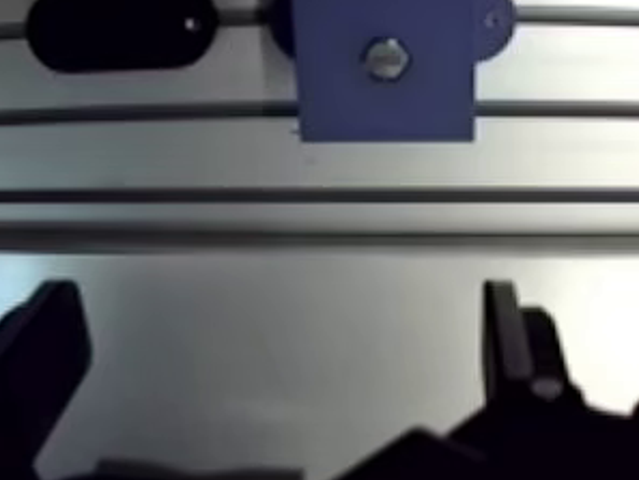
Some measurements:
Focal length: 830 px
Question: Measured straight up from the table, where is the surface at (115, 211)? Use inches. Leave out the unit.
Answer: 0.0

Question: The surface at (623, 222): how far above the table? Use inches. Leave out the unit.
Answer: 0.0

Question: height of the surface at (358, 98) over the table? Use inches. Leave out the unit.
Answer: 2.7

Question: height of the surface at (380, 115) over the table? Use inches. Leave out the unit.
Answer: 2.7

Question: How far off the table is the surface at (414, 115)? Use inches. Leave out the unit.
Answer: 2.7

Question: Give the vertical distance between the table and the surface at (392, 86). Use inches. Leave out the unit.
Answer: 2.7

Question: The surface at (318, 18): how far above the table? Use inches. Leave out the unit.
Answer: 2.7

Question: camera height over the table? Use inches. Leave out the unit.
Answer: 15.5

